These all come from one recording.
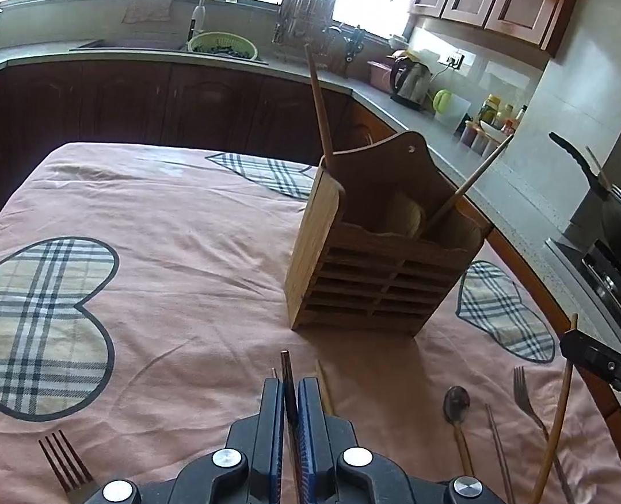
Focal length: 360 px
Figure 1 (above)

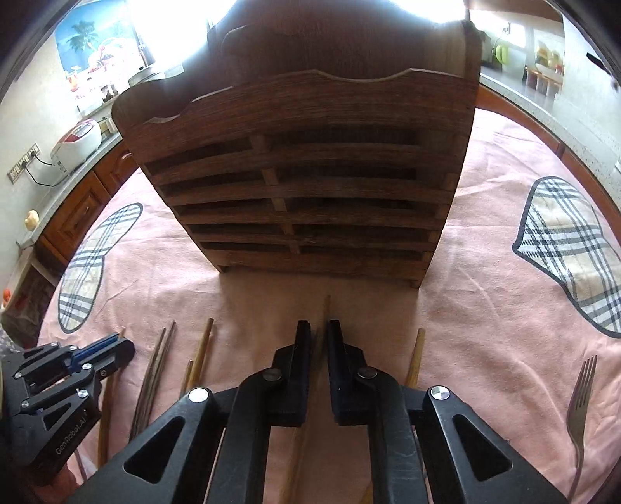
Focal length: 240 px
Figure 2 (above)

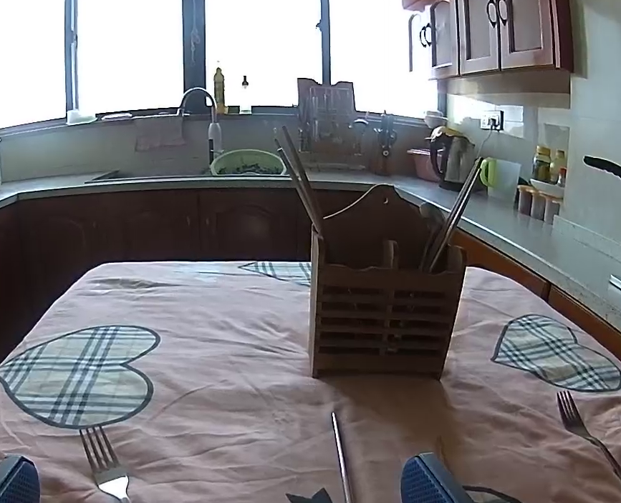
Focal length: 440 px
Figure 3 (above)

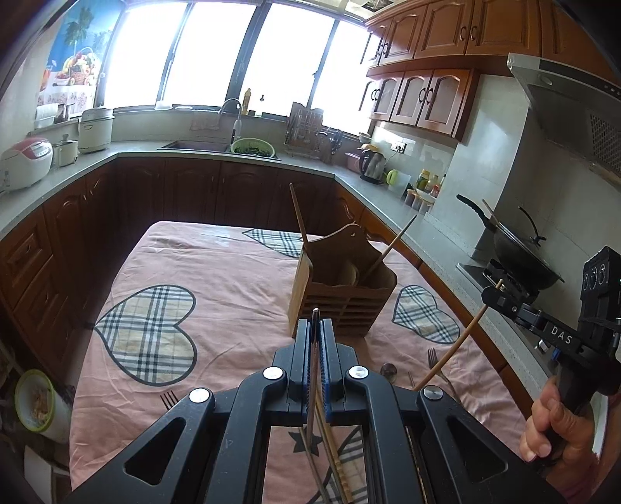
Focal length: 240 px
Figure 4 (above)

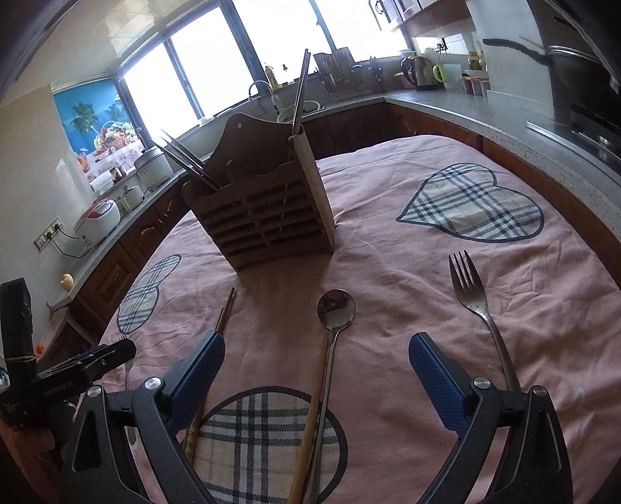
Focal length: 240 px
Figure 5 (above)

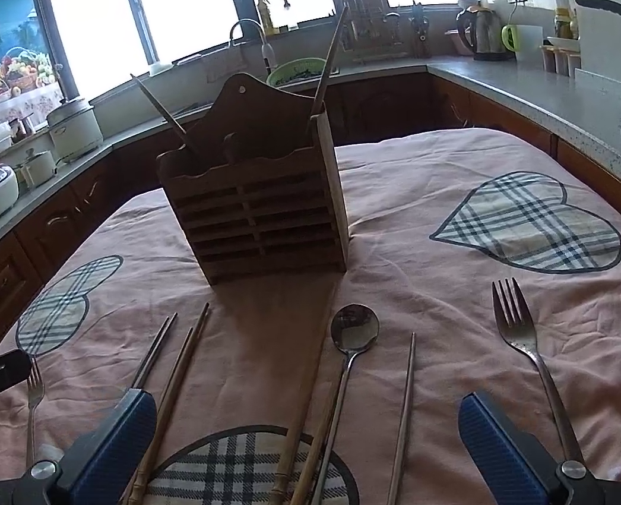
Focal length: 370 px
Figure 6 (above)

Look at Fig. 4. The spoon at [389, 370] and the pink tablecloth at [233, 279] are 36 cm apart.
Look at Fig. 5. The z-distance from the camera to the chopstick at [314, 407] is 14 cm.
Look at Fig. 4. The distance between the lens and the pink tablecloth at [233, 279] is 48 cm.
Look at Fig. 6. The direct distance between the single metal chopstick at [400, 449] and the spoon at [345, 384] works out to 6 cm.
